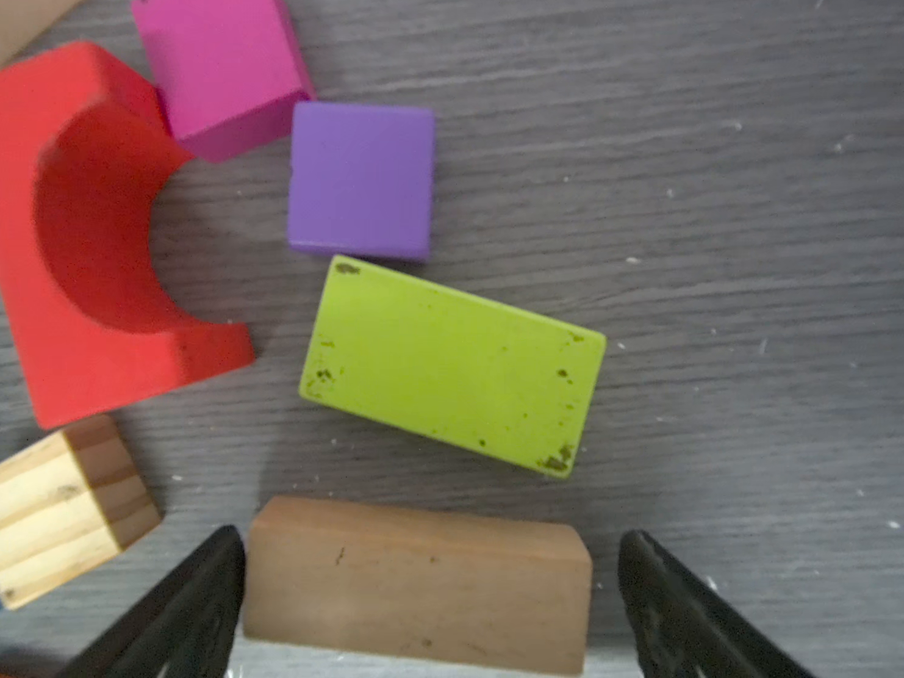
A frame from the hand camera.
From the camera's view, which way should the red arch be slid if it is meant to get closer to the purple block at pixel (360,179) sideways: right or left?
Right
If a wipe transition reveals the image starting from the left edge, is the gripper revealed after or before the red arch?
After
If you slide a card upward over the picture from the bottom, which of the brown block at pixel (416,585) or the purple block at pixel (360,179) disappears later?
The purple block
